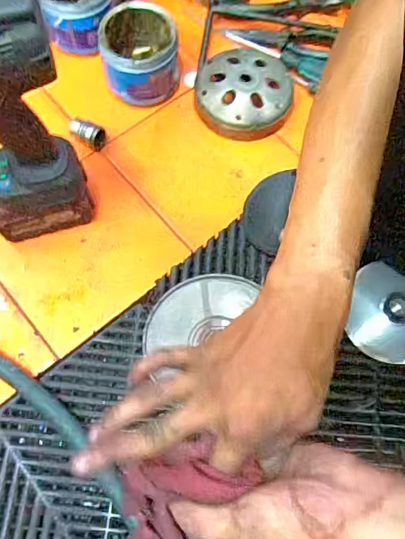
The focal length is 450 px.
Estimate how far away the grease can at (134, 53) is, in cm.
58.8
